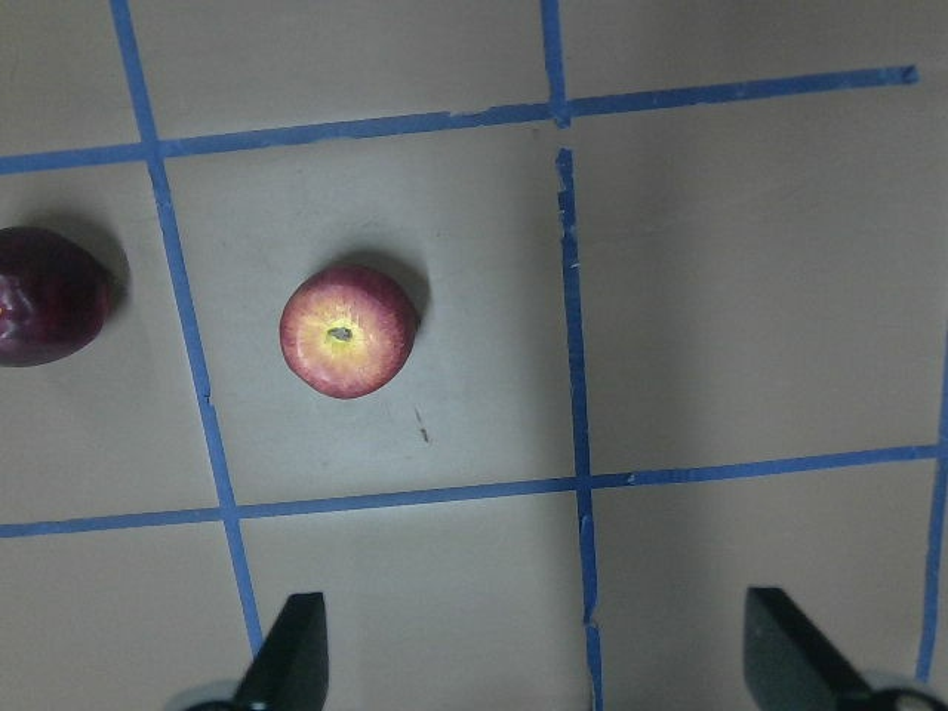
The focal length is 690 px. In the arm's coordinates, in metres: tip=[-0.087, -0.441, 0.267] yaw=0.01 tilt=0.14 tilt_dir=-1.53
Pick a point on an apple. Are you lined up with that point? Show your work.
Apple: pixel (350, 319)
Going straight down, the gripper lands at: (497, 338)
Gap right in the image ~ -0.081 m
Gap up in the image ~ 0.027 m
Image right, in the arm's axes = (cos(yaw), sin(yaw)) = (cos(0.01), sin(0.01)) = (1.000, 0.010)
Image up, in the arm's axes = (-sin(yaw), cos(yaw)) = (-0.010, 1.000)
Move = gap right * image right + gap up * image up = -0.081 * (1.000, 0.010) + 0.027 * (-0.010, 1.000) = (-0.081, 0.026) m
New position = tip + move = (-0.087, -0.441) + (-0.081, 0.026) = (-0.168, -0.415) m
Length of the move = sqrt((-0.081)**2 + 0.026**2) = 0.085 m
Lined up (within 0.02 m)? 0.085 >= 0.02, so no
